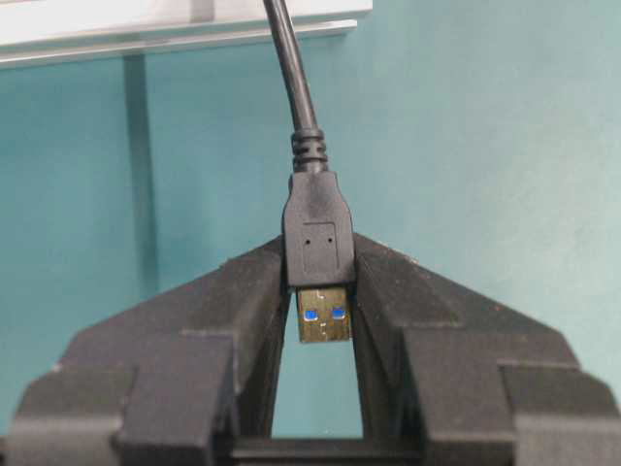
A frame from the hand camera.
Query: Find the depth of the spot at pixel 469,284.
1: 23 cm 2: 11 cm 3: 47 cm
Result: 1
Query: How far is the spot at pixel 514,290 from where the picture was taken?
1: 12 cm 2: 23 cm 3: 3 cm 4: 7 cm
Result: 2
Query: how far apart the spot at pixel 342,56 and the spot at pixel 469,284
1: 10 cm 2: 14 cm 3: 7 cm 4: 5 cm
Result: 1
